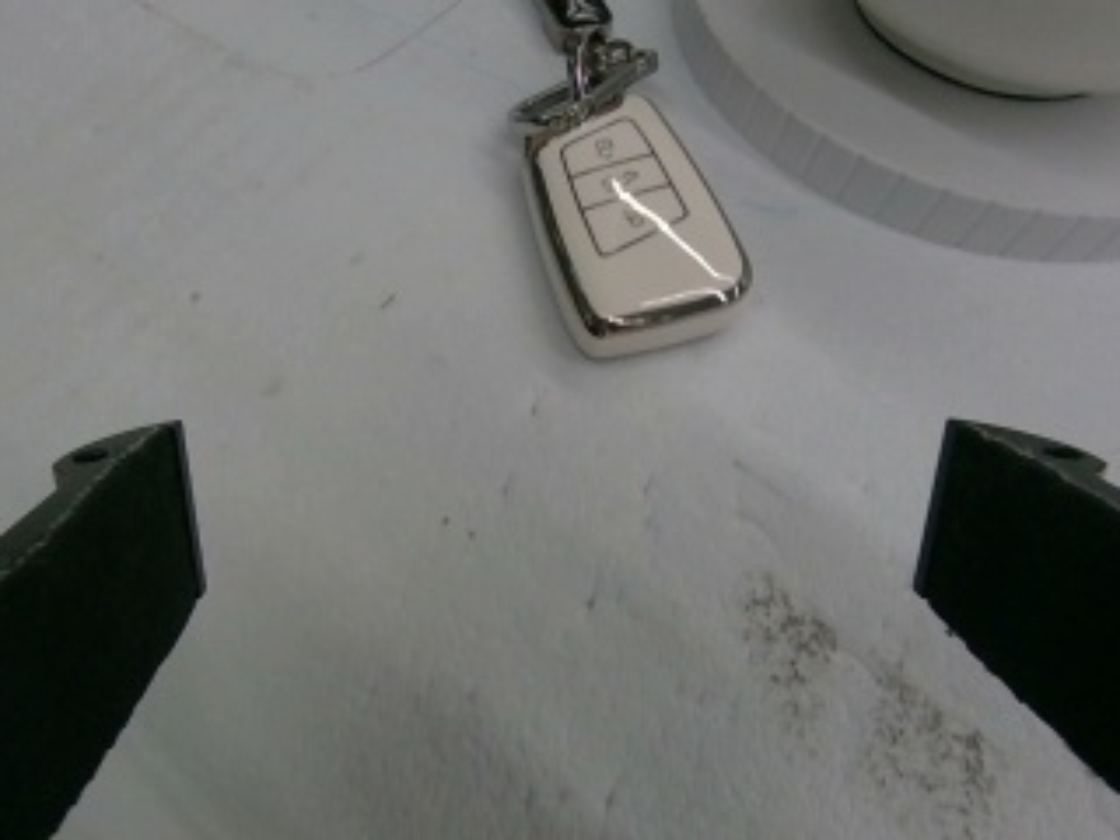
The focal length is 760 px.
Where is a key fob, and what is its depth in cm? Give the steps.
Position in the image: (638, 243)
Edges: (548, 272), (712, 193)
Apparent size = sqrt((712 - 548)^2 + (272 - 193)^2) = 182 px
Real size ≈ 4.1 cm
Distance from the camera = focal length * real size / apparent size = 760 * 4.1 / 182 = 17.1 cm
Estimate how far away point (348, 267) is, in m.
0.178
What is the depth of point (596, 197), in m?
0.169
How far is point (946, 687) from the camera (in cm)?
13.6
